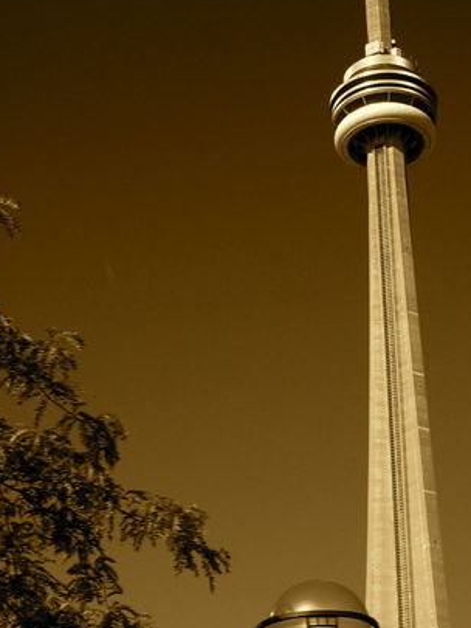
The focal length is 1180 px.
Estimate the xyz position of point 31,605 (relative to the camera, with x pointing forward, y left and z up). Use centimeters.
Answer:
(653, 115, -164)

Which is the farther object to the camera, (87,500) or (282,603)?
(87,500)

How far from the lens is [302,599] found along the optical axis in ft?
17.4

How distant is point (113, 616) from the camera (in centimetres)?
675

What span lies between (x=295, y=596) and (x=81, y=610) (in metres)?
1.93

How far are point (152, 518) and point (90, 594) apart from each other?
1.87 ft

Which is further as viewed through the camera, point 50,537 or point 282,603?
point 50,537

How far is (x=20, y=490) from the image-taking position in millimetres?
6659

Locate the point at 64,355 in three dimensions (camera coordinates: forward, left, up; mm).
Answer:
(7023, 1019, -252)

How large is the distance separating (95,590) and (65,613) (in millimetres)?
233

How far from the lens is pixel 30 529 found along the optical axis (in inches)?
264

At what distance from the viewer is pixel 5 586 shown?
21.5 ft

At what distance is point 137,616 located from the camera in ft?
22.8

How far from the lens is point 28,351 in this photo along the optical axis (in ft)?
22.7

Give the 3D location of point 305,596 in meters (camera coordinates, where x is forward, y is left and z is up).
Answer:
(5.31, -0.32, -1.29)

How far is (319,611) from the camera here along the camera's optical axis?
523cm

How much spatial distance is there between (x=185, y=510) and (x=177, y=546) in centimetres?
22

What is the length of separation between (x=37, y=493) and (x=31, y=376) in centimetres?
71

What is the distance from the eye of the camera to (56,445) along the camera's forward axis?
260 inches

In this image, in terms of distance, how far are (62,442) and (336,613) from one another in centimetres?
208

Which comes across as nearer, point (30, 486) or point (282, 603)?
point (282, 603)
